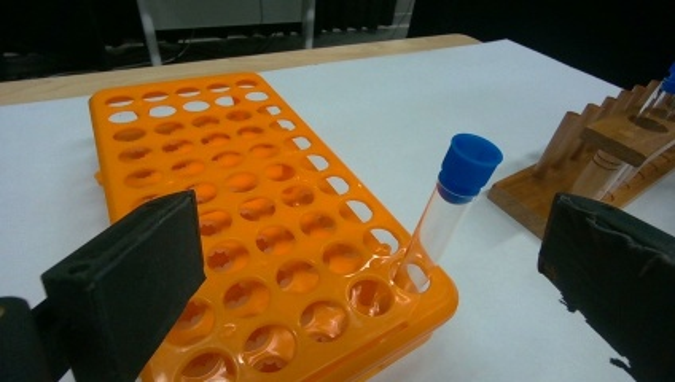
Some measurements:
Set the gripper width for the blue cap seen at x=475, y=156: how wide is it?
0.014 m
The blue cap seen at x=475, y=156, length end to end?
0.023 m
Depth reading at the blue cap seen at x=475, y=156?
0.108 m
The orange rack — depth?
0.137 m
